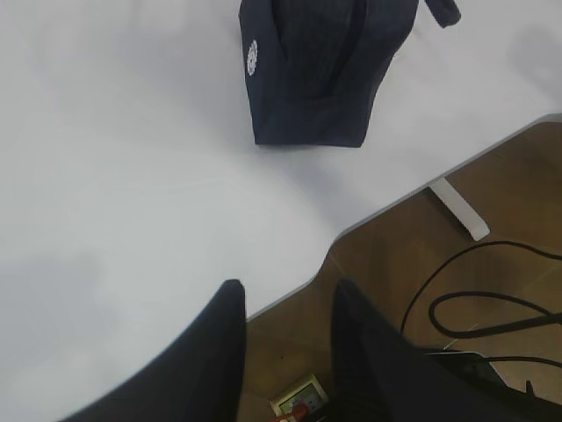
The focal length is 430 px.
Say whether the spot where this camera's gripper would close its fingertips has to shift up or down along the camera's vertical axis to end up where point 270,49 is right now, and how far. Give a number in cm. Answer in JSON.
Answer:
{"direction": "up", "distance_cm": 16.7}

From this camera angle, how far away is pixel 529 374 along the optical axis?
1103 mm

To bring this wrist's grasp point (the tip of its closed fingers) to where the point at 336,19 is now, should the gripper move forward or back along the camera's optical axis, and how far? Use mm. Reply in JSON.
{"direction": "forward", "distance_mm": 217}

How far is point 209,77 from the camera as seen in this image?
51.2cm

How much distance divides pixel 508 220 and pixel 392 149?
95.2cm

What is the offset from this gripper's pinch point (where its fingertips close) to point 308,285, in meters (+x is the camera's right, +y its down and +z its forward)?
(0.024, 0.049, 0.294)

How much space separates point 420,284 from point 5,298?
1016mm

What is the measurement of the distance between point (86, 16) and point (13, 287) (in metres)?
0.34

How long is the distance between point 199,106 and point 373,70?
20.3 centimetres

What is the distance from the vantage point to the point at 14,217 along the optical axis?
415 millimetres

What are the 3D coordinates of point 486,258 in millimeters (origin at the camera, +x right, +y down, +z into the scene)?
(572, 173, 1215)

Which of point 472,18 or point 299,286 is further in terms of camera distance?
point 472,18

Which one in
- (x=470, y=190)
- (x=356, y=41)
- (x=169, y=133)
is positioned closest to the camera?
(x=356, y=41)

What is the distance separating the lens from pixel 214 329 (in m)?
0.09

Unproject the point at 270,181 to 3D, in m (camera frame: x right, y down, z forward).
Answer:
(-0.011, -0.016, 0.452)

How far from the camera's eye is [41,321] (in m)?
0.37

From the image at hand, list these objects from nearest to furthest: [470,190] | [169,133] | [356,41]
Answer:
1. [356,41]
2. [169,133]
3. [470,190]

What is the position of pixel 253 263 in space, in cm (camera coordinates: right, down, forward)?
(-2.6, 6.3, 40.9)

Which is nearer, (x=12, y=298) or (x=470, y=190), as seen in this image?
(x=12, y=298)

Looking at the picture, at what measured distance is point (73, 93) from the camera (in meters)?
0.49

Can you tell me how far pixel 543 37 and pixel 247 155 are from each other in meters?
0.44

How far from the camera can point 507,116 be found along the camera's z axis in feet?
1.69

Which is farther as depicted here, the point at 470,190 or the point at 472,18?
the point at 470,190

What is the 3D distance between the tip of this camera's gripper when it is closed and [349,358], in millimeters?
30

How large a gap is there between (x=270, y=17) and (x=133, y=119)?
0.641ft

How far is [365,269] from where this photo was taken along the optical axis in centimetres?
118.1

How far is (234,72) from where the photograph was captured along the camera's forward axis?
51.8 centimetres
